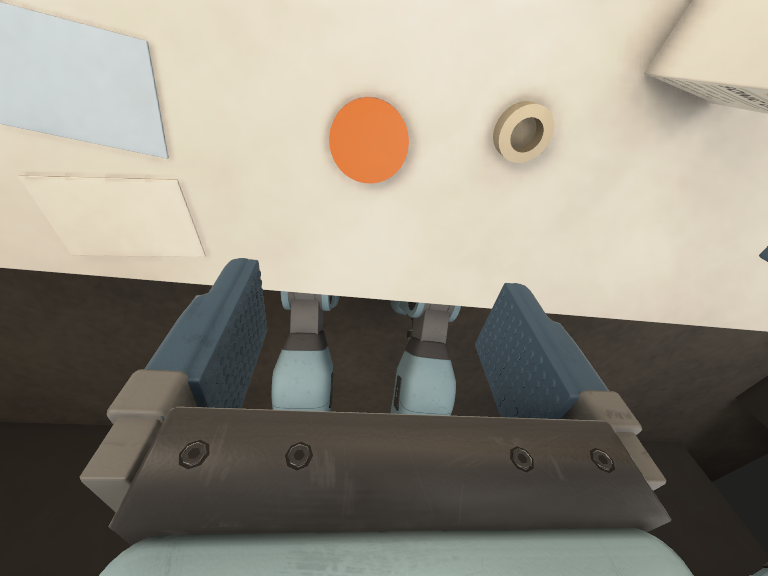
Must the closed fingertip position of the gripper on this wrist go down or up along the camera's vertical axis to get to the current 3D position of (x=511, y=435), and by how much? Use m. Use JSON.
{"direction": "down", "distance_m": 0.023}

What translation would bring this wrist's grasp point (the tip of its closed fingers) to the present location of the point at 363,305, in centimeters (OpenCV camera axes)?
(-9.8, 7.6, 137.3)

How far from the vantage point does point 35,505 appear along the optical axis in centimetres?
169.4

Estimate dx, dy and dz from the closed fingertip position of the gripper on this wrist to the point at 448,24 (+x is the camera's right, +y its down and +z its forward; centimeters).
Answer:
(6.3, -26.0, 16.8)

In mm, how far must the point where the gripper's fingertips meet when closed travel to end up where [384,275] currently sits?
351

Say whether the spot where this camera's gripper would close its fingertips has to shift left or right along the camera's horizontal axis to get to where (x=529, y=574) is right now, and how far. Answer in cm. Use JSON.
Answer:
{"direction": "right", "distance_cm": 2.3}

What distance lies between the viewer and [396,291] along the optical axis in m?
0.50

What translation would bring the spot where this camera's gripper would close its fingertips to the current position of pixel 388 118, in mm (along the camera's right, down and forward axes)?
(6, -192, 207)

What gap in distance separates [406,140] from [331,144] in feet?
0.28

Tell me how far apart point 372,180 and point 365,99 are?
85mm

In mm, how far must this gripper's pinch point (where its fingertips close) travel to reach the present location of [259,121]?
316

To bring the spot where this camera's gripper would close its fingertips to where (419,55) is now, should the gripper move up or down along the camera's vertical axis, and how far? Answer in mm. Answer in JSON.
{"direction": "up", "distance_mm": 241}

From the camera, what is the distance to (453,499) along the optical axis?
0.06 metres

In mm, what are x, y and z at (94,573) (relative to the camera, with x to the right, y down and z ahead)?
(-1418, 1399, 1529)

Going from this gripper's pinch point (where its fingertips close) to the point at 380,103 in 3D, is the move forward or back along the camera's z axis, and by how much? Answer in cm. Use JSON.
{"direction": "forward", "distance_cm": 19.7}

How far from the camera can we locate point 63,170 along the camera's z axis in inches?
14.40

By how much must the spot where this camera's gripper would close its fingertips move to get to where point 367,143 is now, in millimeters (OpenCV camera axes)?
(-17, -171, 221)

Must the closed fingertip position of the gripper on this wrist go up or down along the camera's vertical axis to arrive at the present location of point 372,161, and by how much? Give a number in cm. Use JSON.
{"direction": "up", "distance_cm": 15.6}

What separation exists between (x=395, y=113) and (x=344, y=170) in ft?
0.28

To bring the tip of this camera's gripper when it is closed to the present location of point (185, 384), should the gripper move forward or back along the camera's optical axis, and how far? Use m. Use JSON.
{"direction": "back", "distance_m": 0.059}
